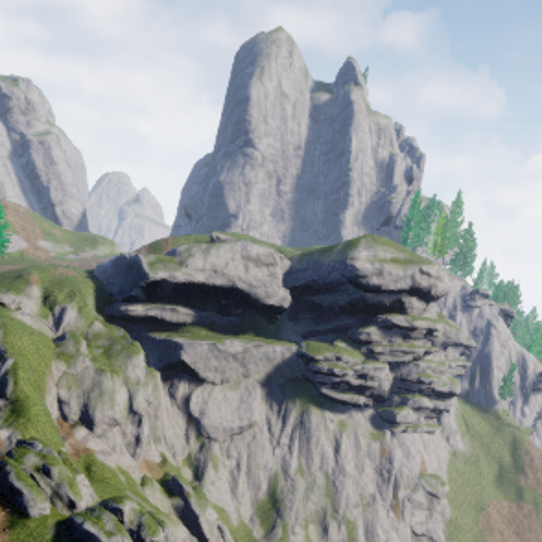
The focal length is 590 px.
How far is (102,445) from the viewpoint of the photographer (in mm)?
60186

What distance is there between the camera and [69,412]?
6159 cm

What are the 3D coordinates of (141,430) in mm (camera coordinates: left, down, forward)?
(14598, 17983, 62823)

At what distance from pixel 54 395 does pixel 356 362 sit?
39.3 metres

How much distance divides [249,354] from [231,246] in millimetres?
14869

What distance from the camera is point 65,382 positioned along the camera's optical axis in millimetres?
63535

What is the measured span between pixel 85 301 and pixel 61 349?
33.5 ft

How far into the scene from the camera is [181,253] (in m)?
80.4

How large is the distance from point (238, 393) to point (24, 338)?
28.0m

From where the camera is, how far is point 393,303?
81.5 metres

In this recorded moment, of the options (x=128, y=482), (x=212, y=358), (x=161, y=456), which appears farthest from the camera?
(x=212, y=358)

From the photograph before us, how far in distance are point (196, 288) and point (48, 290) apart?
19.2 metres

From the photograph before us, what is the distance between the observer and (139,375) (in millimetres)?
67648

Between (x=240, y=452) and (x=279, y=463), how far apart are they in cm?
538

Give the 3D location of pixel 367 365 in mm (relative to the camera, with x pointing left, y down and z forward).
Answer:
(-12624, 13137, 78565)

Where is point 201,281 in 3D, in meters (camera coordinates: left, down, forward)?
(9.20, 1.86, 77.07)

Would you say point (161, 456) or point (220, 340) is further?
point (220, 340)

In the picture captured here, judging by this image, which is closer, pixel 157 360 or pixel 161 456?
pixel 161 456

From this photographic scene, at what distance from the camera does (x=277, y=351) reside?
257ft

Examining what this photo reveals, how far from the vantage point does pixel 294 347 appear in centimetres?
7952

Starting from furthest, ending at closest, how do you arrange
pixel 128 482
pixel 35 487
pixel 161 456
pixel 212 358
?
pixel 212 358 → pixel 161 456 → pixel 128 482 → pixel 35 487

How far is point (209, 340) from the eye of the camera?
7585cm
